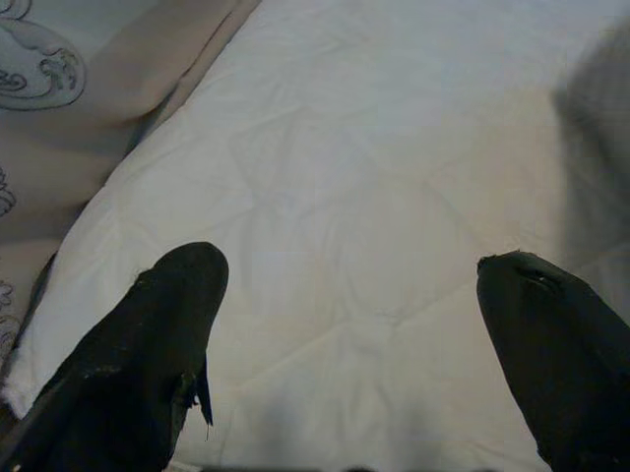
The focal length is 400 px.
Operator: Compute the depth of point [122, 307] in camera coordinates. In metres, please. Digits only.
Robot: 0.073
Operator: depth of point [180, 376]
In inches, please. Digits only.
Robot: 3.0
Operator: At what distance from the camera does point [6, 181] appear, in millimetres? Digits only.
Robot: 292
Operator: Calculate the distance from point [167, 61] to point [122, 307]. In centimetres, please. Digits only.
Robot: 42.9
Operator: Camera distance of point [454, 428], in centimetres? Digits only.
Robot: 23.8
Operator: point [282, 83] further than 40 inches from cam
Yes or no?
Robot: no
